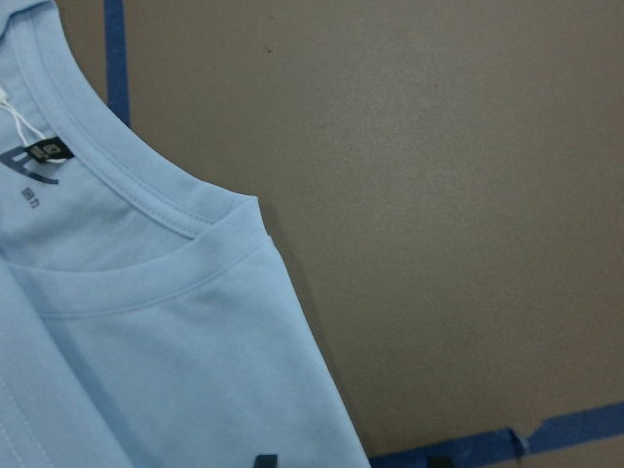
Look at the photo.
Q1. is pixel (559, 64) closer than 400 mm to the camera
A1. Yes

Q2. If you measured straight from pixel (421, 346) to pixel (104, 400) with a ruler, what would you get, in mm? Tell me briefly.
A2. Approximately 118 mm.

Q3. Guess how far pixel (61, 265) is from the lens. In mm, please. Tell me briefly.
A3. 187 mm, roughly.

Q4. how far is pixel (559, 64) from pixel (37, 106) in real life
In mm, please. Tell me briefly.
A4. Estimated: 246 mm.

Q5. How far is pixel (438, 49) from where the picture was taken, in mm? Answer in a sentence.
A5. I'd estimate 217 mm.

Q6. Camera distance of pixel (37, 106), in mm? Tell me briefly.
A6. Roughly 215 mm from the viewpoint.

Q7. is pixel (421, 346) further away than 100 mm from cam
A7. Yes

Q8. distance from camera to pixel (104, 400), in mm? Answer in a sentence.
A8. I'd estimate 167 mm.

